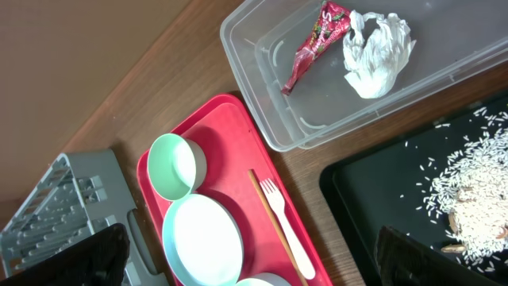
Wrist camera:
To centre the red wrapper in the shot, which way should the camera pan, right or left? Answer in JSON.
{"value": "right"}

Relative to the red wrapper, which way, right or left in the camera view, is the gripper's sideways misalignment? Answer in JSON.
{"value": "left"}

With sorted(objs, key=lambda o: -o.x), would the white napkin at [375, 63] appear after or before a detection at the image's centre column? Answer in JSON.
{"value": "before"}

